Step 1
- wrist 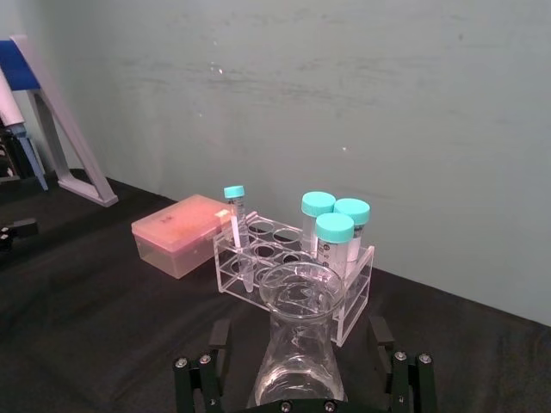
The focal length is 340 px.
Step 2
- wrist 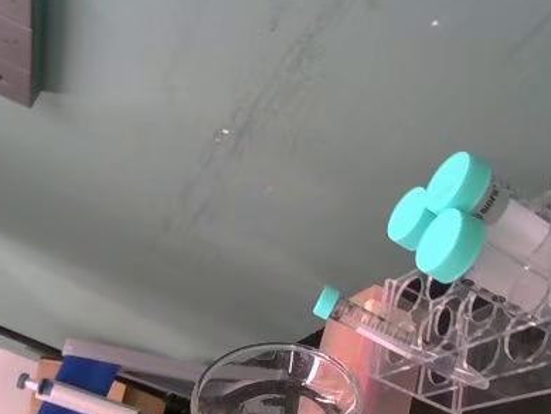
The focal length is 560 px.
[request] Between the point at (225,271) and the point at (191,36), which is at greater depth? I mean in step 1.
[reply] The point at (191,36) is further.
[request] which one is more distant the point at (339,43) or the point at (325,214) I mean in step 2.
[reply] The point at (325,214).
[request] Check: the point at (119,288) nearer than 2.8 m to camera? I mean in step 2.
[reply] Yep.
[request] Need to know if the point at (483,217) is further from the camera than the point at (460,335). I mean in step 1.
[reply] Yep.
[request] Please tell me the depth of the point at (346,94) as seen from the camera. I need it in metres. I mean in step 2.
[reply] 0.737 m, roughly.
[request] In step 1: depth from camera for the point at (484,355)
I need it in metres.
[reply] Around 0.318 m.
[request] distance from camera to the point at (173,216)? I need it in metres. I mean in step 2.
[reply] 1.098 m.
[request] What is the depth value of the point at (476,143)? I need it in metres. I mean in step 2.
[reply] Looks like 0.750 m.
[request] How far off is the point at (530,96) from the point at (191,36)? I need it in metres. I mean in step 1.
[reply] 0.692 m or so.
